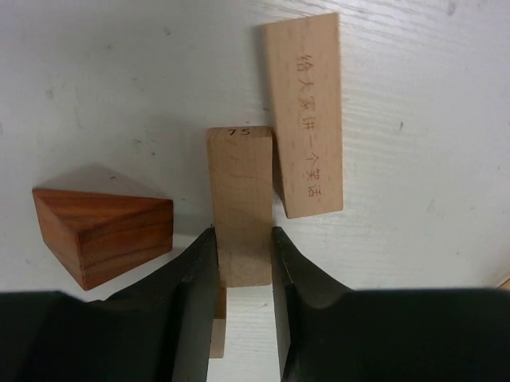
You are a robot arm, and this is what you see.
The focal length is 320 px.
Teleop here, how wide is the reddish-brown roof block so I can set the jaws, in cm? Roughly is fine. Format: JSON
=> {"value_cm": 4}
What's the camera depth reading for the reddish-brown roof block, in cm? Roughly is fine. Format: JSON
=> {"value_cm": 12}
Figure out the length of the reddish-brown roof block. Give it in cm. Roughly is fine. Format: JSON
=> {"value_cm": 6}
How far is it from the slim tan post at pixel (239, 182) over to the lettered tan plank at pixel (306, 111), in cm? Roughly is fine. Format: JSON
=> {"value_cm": 4}
